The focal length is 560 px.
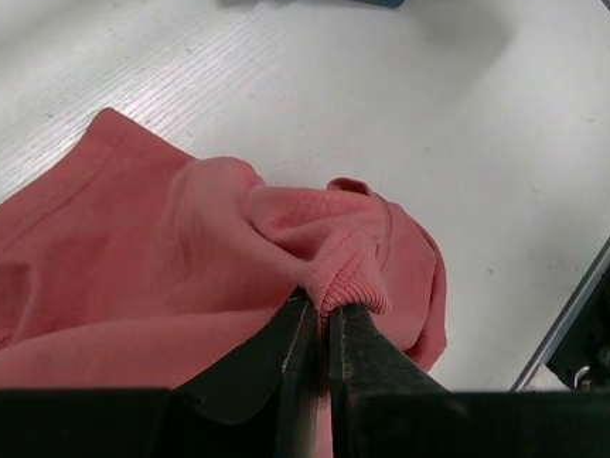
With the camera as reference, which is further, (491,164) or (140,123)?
(491,164)

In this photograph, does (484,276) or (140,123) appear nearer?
(140,123)

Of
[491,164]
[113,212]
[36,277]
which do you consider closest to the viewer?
[36,277]

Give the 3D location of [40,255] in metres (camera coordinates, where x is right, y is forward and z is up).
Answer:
(-0.149, 0.323, -0.015)

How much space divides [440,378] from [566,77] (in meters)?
0.309

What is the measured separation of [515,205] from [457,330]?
122 millimetres

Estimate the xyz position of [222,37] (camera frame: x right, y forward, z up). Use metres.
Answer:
(-0.058, 0.403, 0.137)

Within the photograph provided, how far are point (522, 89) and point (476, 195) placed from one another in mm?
118

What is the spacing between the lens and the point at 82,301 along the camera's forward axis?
0.324 m

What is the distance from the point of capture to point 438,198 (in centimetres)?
43.5

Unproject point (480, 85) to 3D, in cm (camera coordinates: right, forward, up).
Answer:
(15.2, 46.9, 12.4)

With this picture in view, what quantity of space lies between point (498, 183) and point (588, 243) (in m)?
0.106

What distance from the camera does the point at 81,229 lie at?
0.335 metres

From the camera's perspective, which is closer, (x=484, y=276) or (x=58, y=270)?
(x=58, y=270)

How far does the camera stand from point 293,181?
399mm

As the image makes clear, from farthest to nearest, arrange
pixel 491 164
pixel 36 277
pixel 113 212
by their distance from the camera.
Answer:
1. pixel 491 164
2. pixel 113 212
3. pixel 36 277

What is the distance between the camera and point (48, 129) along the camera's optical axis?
1.164ft

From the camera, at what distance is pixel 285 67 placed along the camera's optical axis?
1.358 ft

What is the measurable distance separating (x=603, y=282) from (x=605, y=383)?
0.087 meters

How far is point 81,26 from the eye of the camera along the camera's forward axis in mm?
373

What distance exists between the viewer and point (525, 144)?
47.3 centimetres

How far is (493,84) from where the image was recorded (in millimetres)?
474

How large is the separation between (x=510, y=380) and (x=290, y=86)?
11.22 inches
